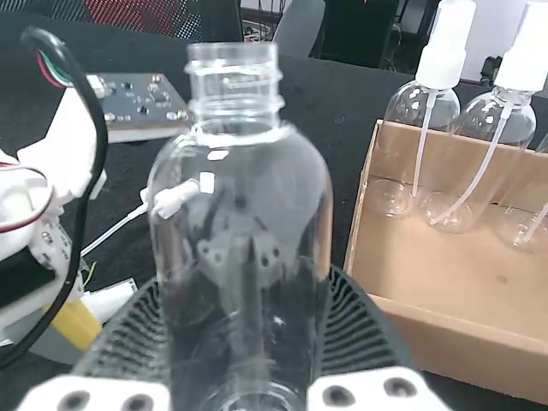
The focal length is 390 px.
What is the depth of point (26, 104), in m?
0.367
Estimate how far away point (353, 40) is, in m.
1.510
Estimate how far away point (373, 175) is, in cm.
30.3
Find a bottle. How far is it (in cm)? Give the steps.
Location: (425, 103)
Edge pixels: (396, 92), (452, 120)
Size in pixels = sqrt((452 - 396)^2 + (120 - 92)^2) = 63 px
True size ≈ 4.0 cm
Distance from the camera = focal length * true size / size in pixels = 390 * 4.0 / 63 = 24.8 cm
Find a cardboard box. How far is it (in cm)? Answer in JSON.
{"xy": [463, 297], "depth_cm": 24.4}
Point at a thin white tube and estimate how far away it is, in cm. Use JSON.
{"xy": [507, 110], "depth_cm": 23.8}
